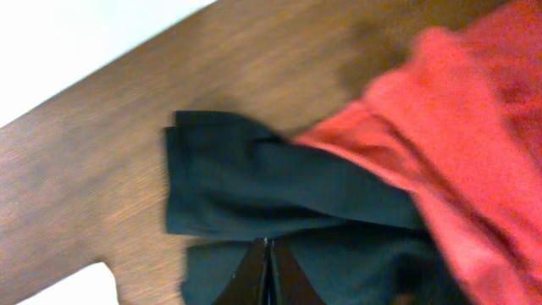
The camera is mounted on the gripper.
Need to know the nearer one: the surface at (434, 60) or the surface at (261, 246). -> the surface at (261, 246)
So which is further, the surface at (401, 200) or the surface at (131, 269)? -> the surface at (131, 269)
What's the depth to the surface at (431, 159)? No need to be exact. Write numbers in words. -> eighteen centimetres
Can you tell how far the surface at (318, 124) is from the camera? No need to be exact. Write numbers in words. -> twenty-one centimetres
Can you tell how far the surface at (189, 268) is from the camera? No need to be exact. Write numbers in words. -> twenty-one centimetres
how far between the surface at (261, 246) and the surface at (434, 60)
No need to be exact. Write numbers in words. -> eighteen centimetres
Roughly how far is the surface at (318, 124) from the surface at (131, 269) in the actual scene? No need to be exact. Write numbers in words. -> nineteen centimetres
